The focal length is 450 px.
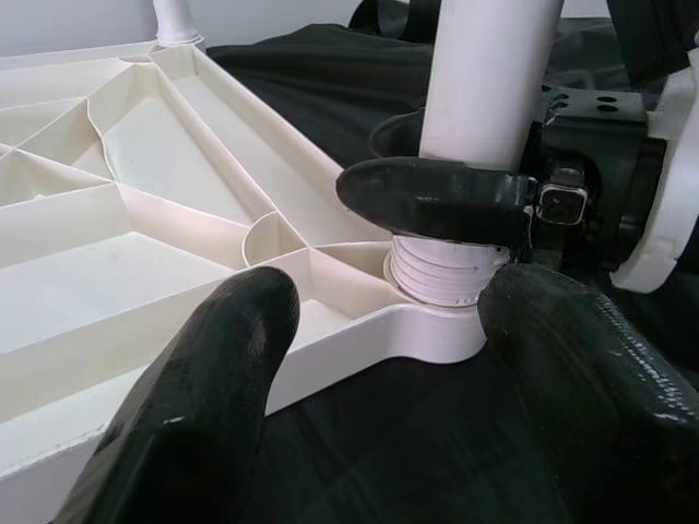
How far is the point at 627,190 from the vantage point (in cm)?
9.3

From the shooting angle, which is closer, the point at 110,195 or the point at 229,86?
the point at 110,195

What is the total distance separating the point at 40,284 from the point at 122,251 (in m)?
0.025

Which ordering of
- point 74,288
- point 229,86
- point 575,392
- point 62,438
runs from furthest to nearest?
1. point 229,86
2. point 74,288
3. point 62,438
4. point 575,392

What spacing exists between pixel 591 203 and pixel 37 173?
0.589 feet

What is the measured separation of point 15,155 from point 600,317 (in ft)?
0.620

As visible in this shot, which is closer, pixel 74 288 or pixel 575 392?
pixel 575 392

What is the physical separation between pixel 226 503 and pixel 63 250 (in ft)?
0.401

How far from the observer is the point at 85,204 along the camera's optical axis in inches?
5.63

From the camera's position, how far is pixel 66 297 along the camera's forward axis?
130 millimetres

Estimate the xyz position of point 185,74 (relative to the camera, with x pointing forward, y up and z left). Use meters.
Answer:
(0.282, 0.119, 0.106)

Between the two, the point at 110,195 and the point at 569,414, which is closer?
the point at 569,414

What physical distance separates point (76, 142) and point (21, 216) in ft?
0.228

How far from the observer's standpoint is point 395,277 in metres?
0.118

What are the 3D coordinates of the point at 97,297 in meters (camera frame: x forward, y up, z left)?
(0.131, -0.011, 0.075)

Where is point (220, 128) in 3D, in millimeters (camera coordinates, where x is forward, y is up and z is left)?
(222, 66, 66)

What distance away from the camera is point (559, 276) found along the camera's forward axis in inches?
3.22

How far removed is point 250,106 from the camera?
0.217 m

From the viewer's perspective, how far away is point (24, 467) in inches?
2.74

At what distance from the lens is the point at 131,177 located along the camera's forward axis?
18.4 centimetres

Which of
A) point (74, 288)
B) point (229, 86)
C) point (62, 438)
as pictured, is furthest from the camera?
point (229, 86)

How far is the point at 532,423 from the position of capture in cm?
7.6

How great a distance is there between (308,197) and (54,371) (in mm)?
103
